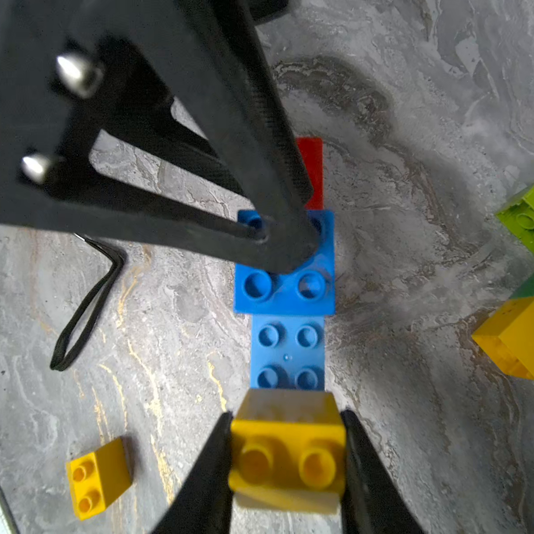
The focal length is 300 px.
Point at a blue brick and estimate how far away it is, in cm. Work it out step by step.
Pixel: (287, 343)
Edges: (251, 352), (324, 353)
Apparent size = sqrt((324 - 251)^2 + (353 - 352)^2) = 73 px
True size: about 2.7 cm
Distance = focal length * true size / apparent size = 300 * 2.7 / 73 = 11.1 cm
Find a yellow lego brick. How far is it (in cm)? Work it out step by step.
Pixel: (97, 473)
Edges: (87, 454), (111, 503)
Apparent size = sqrt((111 - 87)^2 + (503 - 454)^2) = 55 px
True size: about 3.2 cm
Distance = focal length * true size / apparent size = 300 * 3.2 / 55 = 17.5 cm
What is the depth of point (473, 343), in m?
0.21
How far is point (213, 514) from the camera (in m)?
0.07
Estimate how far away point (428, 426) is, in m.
0.20
